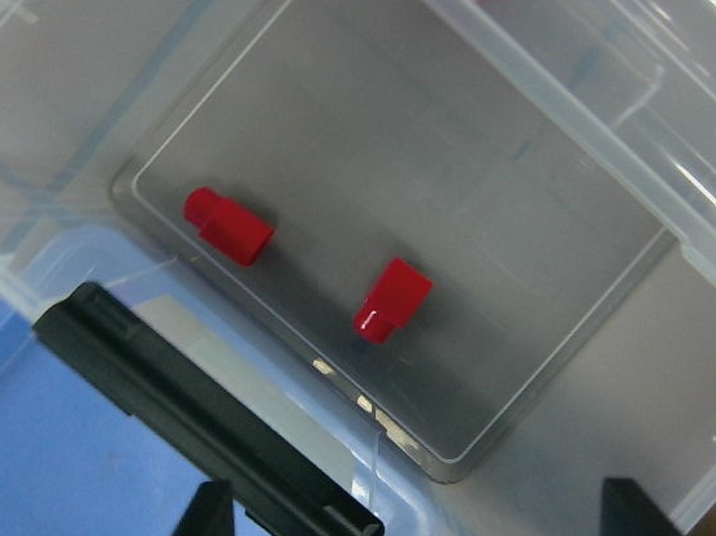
Which is nearer to us in this shot, the point at [658, 410] or the point at [238, 482]? -> point at [238, 482]
What distance separates the point at [402, 151] from the camera (centimeters)? -> 42.3
Can you tell how far the point at [407, 243] is from the camera (centimeters)? -> 42.7
What's the camera's distance to the point at [244, 219] (centimeters)? -> 39.2
How far into the scene is the point at [37, 212], counting from the camera (centimeters)? -> 33.8
If you stretched a string from the point at [37, 212] straight to the point at [402, 151], how long would it be (centimeters)? -> 23.1
What depth does the camera see the point at [552, 256] at (centimeters)? -> 42.9
